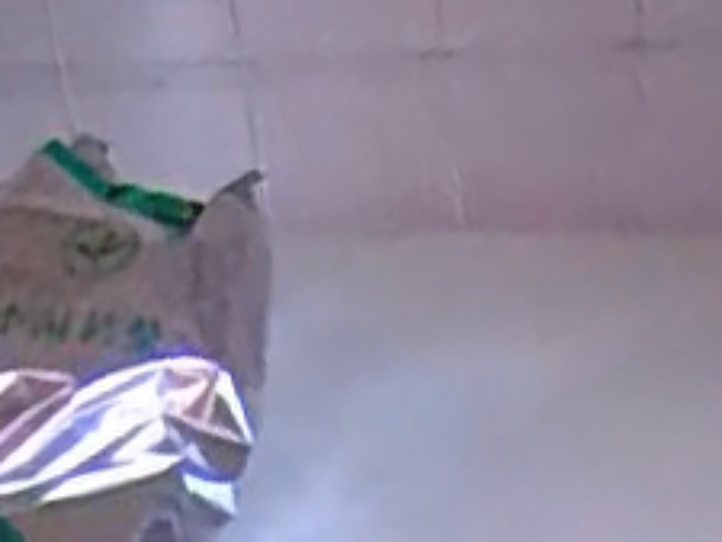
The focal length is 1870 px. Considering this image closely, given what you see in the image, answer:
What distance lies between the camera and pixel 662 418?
20.96 inches

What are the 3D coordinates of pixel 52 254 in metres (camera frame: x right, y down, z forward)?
(-0.080, -0.004, 0.492)

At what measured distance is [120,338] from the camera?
0.473 metres

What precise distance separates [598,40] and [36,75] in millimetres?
223

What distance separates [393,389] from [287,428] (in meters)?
0.041

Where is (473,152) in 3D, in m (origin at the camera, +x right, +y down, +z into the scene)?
(0.040, -0.042, 0.673)

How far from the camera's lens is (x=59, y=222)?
504mm

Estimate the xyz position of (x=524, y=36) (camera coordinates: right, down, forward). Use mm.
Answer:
(56, -79, 639)

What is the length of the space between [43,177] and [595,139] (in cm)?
21.0

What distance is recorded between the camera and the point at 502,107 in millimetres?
657

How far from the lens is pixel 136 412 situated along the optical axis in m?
0.469

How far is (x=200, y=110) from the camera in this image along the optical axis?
72.1cm

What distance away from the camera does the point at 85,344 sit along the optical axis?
1.543 ft

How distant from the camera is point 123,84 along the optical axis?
28.37 inches

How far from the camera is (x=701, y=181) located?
2.093ft
